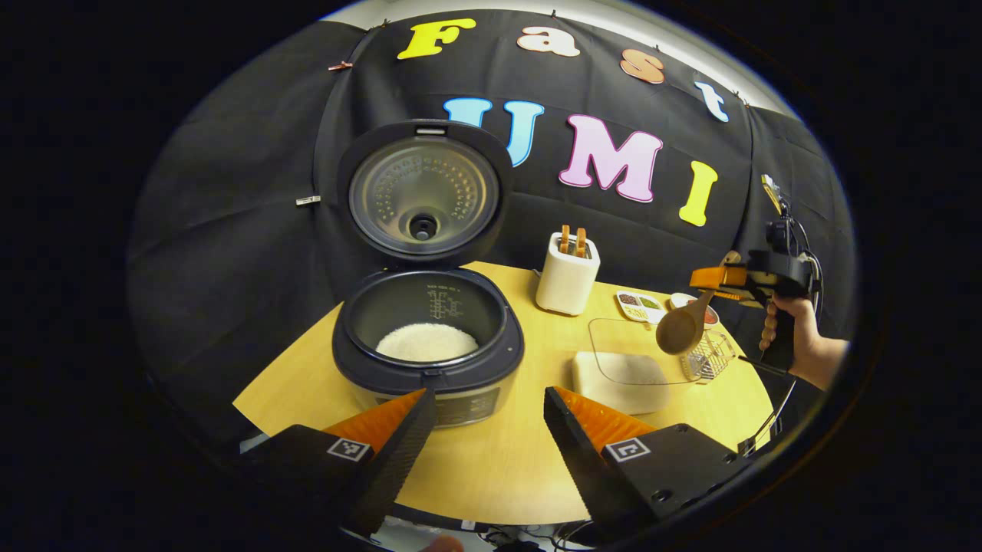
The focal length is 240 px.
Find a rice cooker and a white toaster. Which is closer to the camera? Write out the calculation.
Rice cooker: at (430, 344), depth ≈ 37.1 cm
White toaster: at (568, 273), depth ≈ 52.2 cm
Compare the depths: 37.1 < 52.2
Closer: rice cooker
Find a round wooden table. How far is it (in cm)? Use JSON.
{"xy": [499, 461], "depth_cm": 23.8}
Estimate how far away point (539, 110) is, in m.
0.595
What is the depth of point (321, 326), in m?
0.432
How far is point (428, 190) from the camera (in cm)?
30.8
